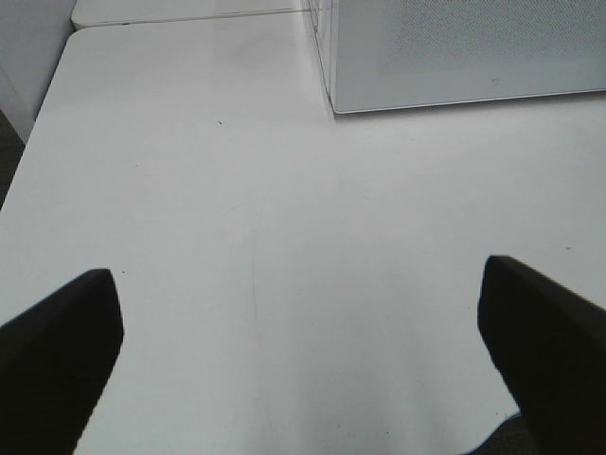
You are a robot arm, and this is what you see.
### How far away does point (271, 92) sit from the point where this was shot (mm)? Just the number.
573

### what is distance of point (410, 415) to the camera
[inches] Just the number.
13.1

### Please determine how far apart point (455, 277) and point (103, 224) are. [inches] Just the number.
12.9

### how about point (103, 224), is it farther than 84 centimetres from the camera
No.

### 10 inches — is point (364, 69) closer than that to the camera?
No.

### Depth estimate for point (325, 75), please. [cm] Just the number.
54.0

